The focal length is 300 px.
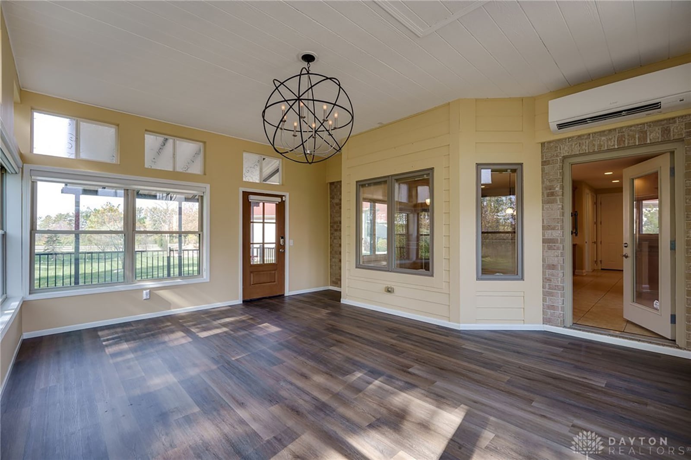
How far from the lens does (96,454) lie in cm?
181

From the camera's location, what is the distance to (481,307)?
4.11m

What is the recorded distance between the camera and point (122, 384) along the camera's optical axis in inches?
104

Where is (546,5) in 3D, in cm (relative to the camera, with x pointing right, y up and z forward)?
(166, 186, 248)

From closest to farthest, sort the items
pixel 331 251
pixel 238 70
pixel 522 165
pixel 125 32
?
pixel 125 32
pixel 238 70
pixel 522 165
pixel 331 251

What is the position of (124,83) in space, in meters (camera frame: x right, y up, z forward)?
(-2.69, 1.79, 3.65)

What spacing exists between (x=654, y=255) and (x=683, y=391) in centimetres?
177

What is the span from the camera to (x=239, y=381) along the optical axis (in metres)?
2.71

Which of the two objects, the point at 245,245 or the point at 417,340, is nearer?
the point at 417,340

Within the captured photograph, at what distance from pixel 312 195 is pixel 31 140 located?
14.6 ft

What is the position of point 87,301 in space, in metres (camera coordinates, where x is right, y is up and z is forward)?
(-3.59, -0.99, 4.18)

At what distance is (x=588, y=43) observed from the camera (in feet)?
9.67

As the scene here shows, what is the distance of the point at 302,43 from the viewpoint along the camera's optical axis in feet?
9.60

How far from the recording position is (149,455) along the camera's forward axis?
180 centimetres

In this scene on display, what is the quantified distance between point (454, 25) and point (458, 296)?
10.4ft

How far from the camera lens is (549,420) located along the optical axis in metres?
2.12

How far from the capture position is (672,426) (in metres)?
2.06

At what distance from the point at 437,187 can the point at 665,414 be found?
3154mm

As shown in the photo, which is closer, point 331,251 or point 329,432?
point 329,432

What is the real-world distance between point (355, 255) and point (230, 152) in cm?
302

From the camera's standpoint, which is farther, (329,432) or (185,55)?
(185,55)

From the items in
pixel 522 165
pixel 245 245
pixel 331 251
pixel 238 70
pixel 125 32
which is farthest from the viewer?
pixel 331 251

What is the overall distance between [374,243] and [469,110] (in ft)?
8.44
